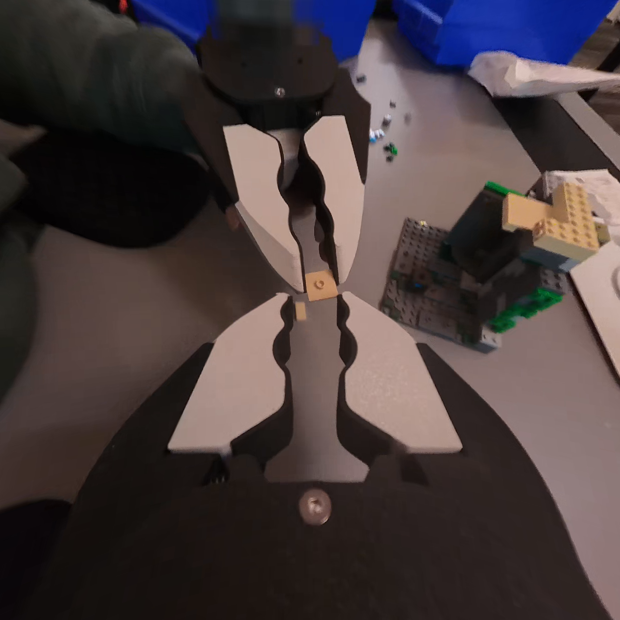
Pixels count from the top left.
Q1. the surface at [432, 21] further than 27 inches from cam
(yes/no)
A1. no

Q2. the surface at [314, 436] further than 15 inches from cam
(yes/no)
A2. no

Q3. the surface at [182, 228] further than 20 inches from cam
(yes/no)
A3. no

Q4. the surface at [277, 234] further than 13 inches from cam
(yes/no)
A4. no

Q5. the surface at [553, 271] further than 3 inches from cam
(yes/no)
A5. yes

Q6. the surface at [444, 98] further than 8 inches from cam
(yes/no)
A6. yes

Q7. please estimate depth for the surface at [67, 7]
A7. 8.3 inches

